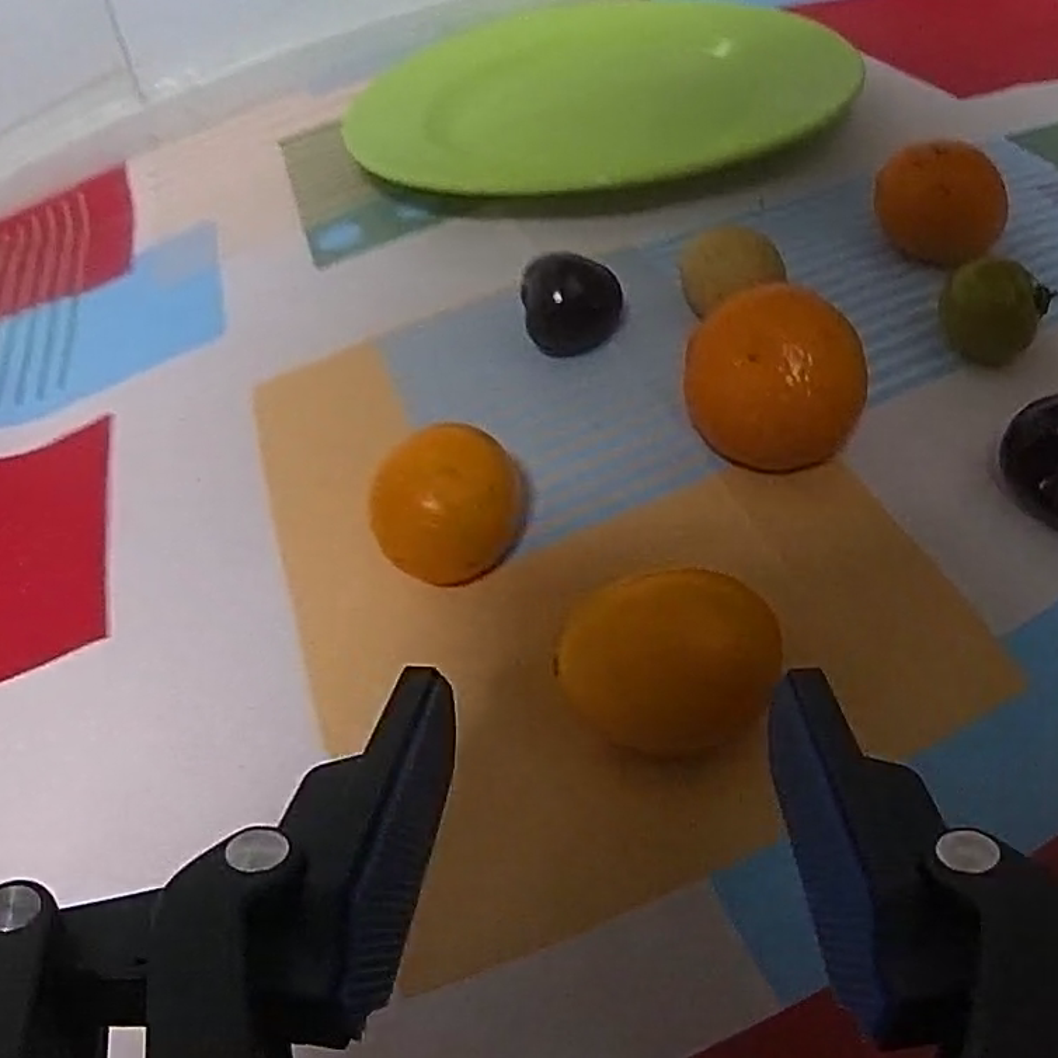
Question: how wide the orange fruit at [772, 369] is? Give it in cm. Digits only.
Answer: 4.0

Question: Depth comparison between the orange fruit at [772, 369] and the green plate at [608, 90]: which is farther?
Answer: green plate

